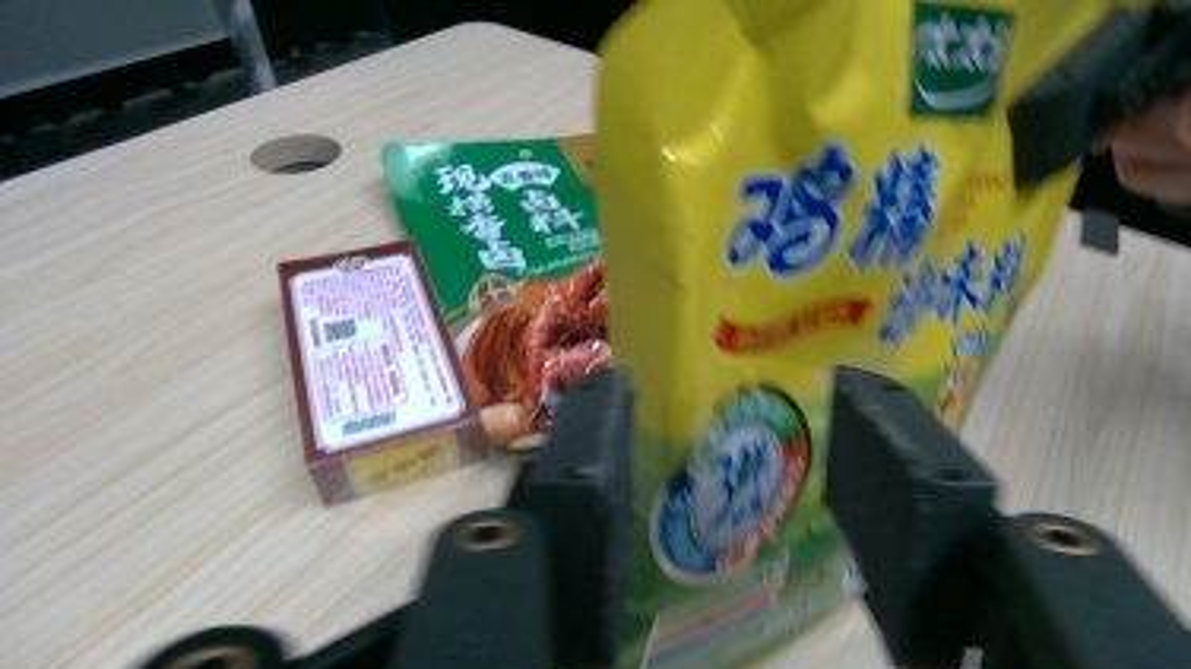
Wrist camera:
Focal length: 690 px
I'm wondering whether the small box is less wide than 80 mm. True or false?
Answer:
True
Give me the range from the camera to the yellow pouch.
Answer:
Roughly 125 mm
